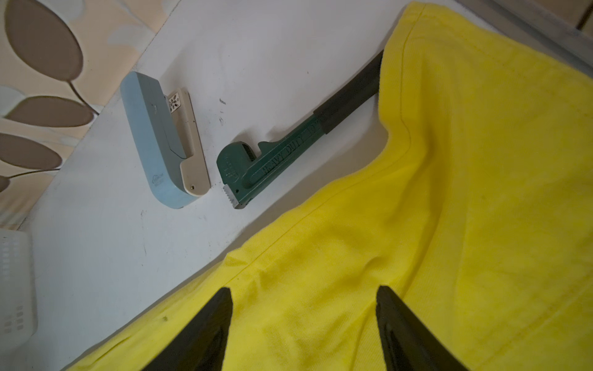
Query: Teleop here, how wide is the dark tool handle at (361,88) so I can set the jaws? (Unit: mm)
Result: 21 mm
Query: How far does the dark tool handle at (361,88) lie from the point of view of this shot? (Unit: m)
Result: 0.18 m
